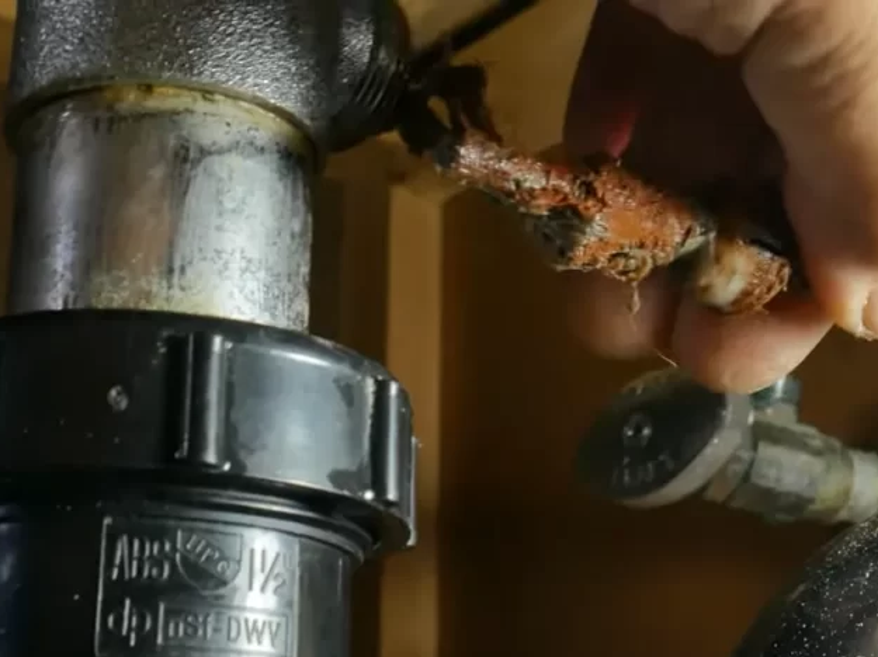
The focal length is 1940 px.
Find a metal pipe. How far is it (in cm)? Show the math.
Pixel: (162, 208)
Opposite edges: (18, 190), (309, 225)
Span in pixels = sqrt((309 - 18)**2 + (225 - 190)**2) = 293 px
Real span ~ 3.4 cm
Depth = focal length * real span / span in pixels = 1940 * 3.4 / 293 = 22.5 cm
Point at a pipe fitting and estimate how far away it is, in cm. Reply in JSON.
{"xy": [739, 456], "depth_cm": 30.9}
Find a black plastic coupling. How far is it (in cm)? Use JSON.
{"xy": [135, 419], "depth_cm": 20.9}
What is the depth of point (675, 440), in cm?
30.4
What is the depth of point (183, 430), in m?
0.210
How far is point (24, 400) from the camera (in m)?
0.210
